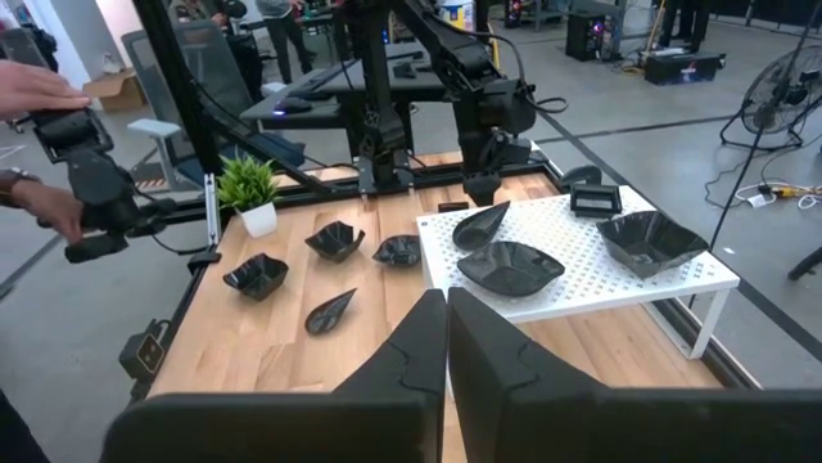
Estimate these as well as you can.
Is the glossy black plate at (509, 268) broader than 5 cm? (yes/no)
yes
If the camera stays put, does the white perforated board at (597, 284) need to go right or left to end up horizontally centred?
left
